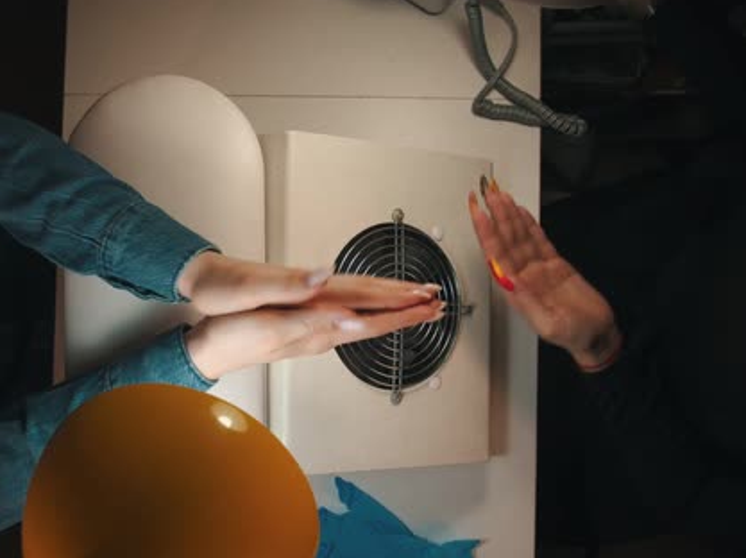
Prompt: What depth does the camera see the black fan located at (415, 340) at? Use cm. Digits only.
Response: 59.5

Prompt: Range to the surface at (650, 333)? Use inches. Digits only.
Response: 25.8

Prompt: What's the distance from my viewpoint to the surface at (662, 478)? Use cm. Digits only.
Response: 63.8

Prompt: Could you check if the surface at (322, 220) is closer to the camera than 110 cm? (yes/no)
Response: yes

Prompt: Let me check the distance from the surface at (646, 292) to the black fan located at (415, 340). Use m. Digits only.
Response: 0.248

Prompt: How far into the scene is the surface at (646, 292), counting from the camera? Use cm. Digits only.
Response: 68.3

